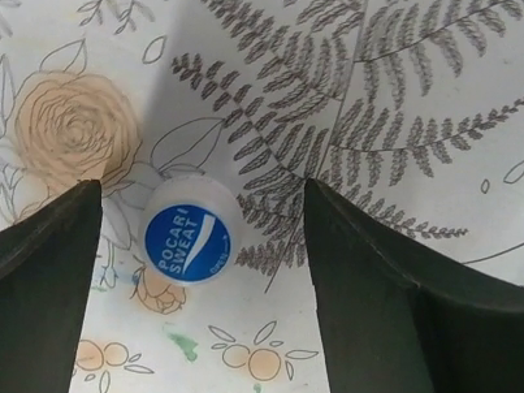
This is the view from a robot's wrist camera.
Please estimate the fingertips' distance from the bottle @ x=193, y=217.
about 0.4 in
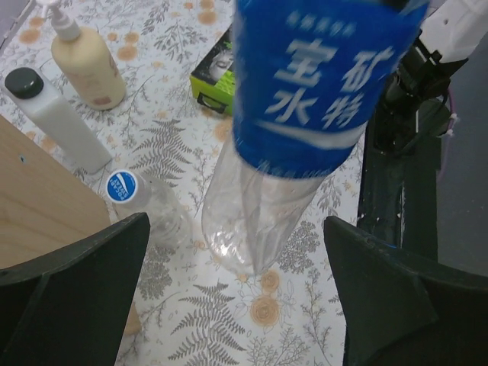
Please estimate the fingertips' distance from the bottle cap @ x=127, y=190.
about 5.2 in
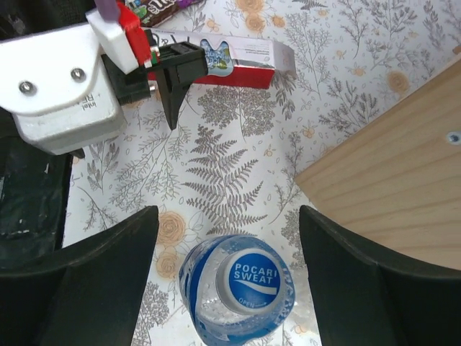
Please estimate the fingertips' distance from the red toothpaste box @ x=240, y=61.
about 10.5 in
